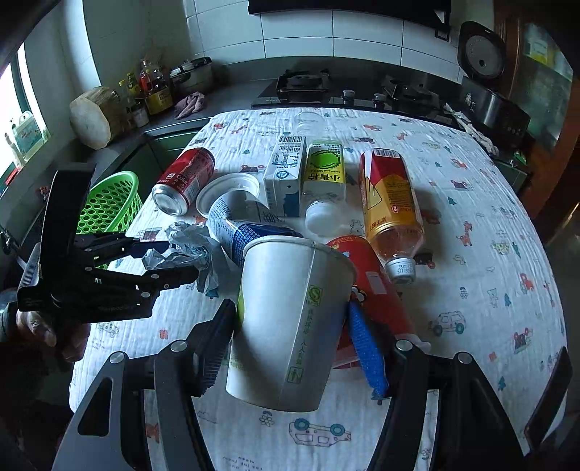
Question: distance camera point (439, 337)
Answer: 18.0 cm

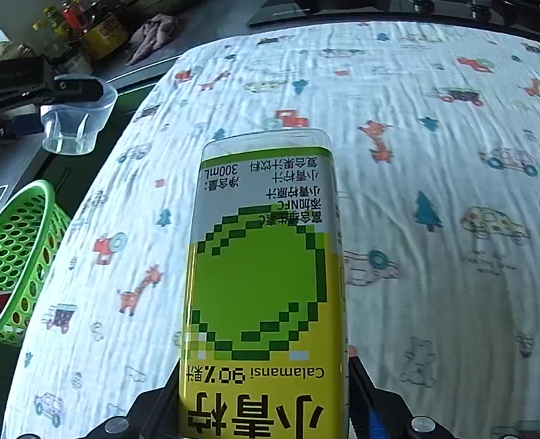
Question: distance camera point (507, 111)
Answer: 23.0 cm

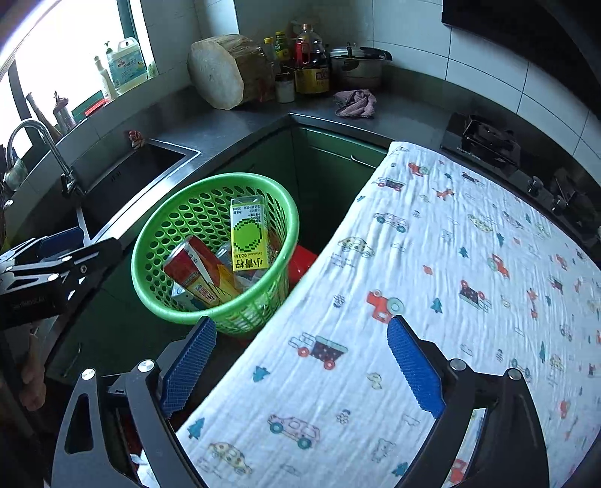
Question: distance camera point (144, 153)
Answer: 63.7 cm

